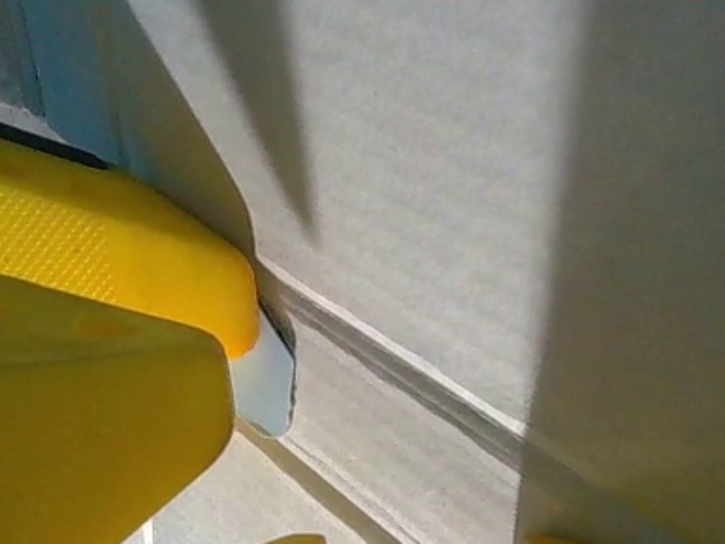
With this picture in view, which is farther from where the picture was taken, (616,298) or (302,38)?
(302,38)

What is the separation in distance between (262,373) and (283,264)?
2.1cm

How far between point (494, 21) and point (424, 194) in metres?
0.022

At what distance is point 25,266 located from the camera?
0.356ft

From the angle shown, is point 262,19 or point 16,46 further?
point 16,46

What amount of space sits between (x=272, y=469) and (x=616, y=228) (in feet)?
0.263

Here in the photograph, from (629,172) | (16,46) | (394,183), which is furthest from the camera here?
(16,46)

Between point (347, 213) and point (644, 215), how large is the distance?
0.135 ft

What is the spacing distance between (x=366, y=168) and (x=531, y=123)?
2.5cm

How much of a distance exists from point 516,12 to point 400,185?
0.025 m

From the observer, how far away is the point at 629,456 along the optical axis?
0.251 feet

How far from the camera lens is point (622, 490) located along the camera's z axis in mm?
78

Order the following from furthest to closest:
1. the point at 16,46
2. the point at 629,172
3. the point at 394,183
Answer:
the point at 16,46, the point at 394,183, the point at 629,172

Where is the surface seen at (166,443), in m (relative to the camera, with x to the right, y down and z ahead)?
(-0.021, 0.019, 0.081)

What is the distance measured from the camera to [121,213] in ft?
0.357

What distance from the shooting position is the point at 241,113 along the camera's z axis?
10.8 cm

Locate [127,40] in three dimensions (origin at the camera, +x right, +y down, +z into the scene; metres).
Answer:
(-0.038, -0.038, 0.124)

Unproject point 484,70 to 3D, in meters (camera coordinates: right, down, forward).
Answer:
(0.013, -0.021, 0.077)

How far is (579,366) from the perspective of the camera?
0.078 meters

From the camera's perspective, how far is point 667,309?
0.069 metres

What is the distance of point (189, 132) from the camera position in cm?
11.9

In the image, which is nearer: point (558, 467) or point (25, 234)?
point (558, 467)

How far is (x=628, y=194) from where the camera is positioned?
0.227 feet
